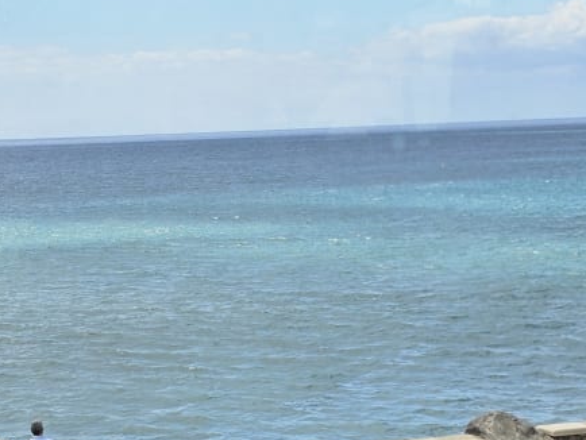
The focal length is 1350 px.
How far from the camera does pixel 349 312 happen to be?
53.6 meters

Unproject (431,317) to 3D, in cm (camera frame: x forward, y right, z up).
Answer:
(5222, 528, -376)

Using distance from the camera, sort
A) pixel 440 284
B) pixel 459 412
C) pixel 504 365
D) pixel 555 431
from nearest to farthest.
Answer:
1. pixel 555 431
2. pixel 459 412
3. pixel 504 365
4. pixel 440 284

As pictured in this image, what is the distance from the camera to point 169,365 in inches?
1684

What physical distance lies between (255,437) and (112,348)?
47.4 feet

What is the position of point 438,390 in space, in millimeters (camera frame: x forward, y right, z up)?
(38625, 4097, -4848)

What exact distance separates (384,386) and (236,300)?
18262mm

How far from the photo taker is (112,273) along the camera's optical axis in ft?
221

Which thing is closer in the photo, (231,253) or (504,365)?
(504,365)

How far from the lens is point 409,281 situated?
63.2 m

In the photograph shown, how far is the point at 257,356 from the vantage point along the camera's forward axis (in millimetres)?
43865

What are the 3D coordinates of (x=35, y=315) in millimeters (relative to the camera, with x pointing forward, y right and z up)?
(54065, -10409, -3858)

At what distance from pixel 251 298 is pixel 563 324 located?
13.6m

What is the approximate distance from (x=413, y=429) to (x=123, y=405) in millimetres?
8615

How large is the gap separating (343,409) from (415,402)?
2.13 m

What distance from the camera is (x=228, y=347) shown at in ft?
149

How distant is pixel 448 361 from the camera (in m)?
43.5

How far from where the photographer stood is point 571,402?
3723 centimetres

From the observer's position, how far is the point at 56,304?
5698 centimetres

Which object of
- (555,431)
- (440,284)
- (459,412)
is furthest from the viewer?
(440,284)

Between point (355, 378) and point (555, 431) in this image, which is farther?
point (355, 378)

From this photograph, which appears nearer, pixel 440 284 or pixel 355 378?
pixel 355 378

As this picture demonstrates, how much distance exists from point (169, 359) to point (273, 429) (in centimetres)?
1053
